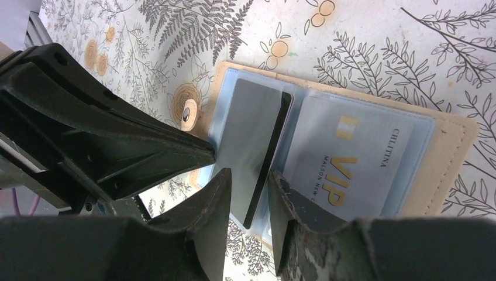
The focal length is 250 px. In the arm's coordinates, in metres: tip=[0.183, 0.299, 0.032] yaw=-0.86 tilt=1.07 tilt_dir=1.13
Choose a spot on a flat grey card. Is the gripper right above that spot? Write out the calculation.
Flat grey card: at (251, 129)
Going straight down, the gripper lands at: (265, 173)
Gap right in the image ≈ -0.010 m
Gap up in the image ≈ 0.028 m
Image right, in the arm's axes = (cos(yaw), sin(yaw)) = (cos(-0.86), sin(-0.86)) = (0.652, -0.758)
Image up, in the arm's axes = (-sin(yaw), cos(yaw)) = (0.758, 0.652)
Move = gap right * image right + gap up * image up = -0.010 * (0.652, -0.758) + 0.028 * (0.758, 0.652) = (0.015, 0.026) m
New position = tip + move = (0.183, 0.299) + (0.015, 0.026) = (0.198, 0.325) m
Length of the move = sqrt(0.015^2 + 0.026^2) = 0.030 m
Lined up (within 0.02 m)? 0.030 >= 0.02, so no
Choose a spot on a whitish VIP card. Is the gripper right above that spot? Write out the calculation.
Whitish VIP card: at (350, 170)
Going straight down, the gripper lands at: (265, 173)
Gap right in the image ≈ 0.054 m
Gap up in the image ≈ 0.003 m
Image right, in the arm's axes = (cos(yaw), sin(yaw)) = (cos(-0.86), sin(-0.86)) = (0.652, -0.758)
Image up, in the arm's axes = (-sin(yaw), cos(yaw)) = (0.758, 0.652)
Move = gap right * image right + gap up * image up = 0.054 * (0.652, -0.758) + 0.003 * (0.758, 0.652) = (0.037, -0.039) m
New position = tip + move = (0.183, 0.299) + (0.037, -0.039) = (0.220, 0.260) m
Length of the move = sqrt(0.037^2 + (-0.039)^2) = 0.054 m
Lined up (within 0.02 m)? 0.054 >= 0.02, so no
